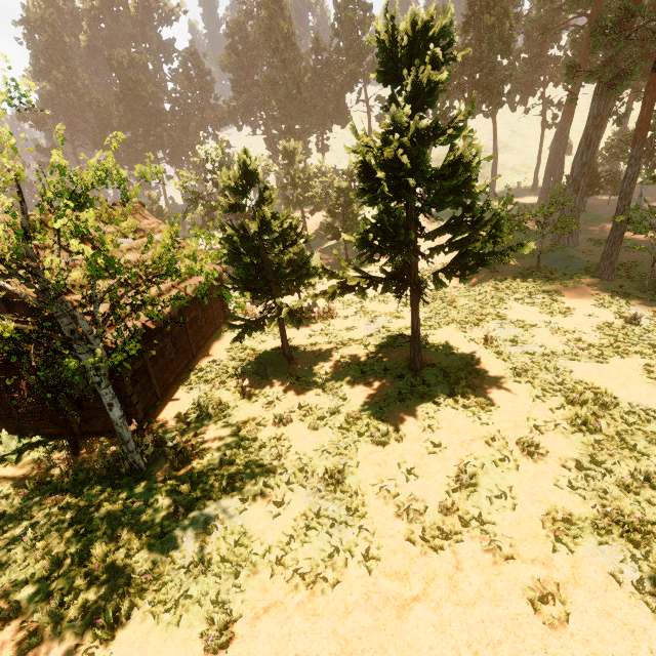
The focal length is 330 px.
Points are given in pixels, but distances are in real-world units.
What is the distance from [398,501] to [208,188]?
81.0 metres

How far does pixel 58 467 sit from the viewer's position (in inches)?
436

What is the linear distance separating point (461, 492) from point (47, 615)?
32.5 ft

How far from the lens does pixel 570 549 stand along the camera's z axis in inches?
278

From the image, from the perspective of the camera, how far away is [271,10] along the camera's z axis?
49531 mm

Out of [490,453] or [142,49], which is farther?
[142,49]

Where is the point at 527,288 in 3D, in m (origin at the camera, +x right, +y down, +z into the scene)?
(12.40, -2.46, 20.41)

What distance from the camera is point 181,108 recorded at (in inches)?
2343

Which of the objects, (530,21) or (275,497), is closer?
(275,497)

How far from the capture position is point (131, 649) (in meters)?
6.48

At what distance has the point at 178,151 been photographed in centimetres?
6031

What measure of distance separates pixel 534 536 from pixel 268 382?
33.6 feet

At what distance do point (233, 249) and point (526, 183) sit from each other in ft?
201

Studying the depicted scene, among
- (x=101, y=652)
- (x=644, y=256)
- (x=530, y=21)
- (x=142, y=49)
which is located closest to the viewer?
(x=101, y=652)

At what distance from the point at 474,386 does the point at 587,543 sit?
5506mm

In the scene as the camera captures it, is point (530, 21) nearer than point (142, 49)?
Yes

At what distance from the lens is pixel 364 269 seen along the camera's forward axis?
1324 inches

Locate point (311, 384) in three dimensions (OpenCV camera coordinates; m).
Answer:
(-0.71, 2.40, 13.84)

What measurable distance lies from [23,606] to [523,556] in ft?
36.7

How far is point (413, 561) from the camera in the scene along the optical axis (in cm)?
741

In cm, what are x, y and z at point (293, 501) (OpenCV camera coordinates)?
(-96, 483, 912)

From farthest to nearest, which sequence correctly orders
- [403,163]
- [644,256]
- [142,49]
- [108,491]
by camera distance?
[142,49]
[644,256]
[108,491]
[403,163]

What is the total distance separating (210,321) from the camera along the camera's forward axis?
20422 mm
